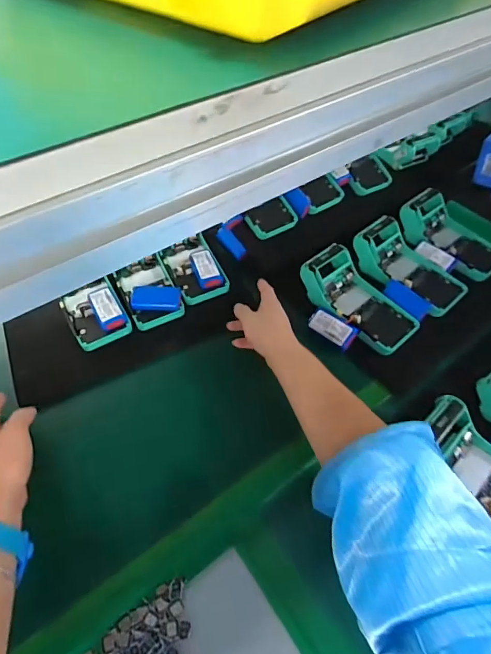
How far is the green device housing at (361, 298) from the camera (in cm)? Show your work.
Endpoints: (312, 257), (399, 347)
True size ≈ 17.8 cm
Apparent size = √((399 - 312)² + (347 - 257)²) = 125 px
Focal length ≈ 410 px
Depth = focal length · true size / apparent size = 410 · 17.8 / 125 = 58.4 cm
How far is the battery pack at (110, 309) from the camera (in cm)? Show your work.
Endpoints: (98, 289), (116, 330)
True size ≈ 6.5 cm
Apparent size = √((116 - 98)² + (330 - 289)²) = 45 px
Depth = focal length · true size / apparent size = 410 · 6.5 / 45 = 59.2 cm
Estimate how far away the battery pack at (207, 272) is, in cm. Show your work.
Endpoints: (196, 250), (215, 288)
True size ≈ 6.5 cm
Apparent size = √((215 - 196)² + (288 - 250)²) = 42 px
Depth = focal length · true size / apparent size = 410 · 6.5 / 42 = 63.5 cm
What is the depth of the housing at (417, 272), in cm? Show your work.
Endpoints: (361, 230), (447, 312)
True size ≈ 18.2 cm
Apparent size = √((447 - 361)² + (312 - 230)²) = 119 px
Depth = focal length · true size / apparent size = 410 · 18.2 / 119 = 62.7 cm
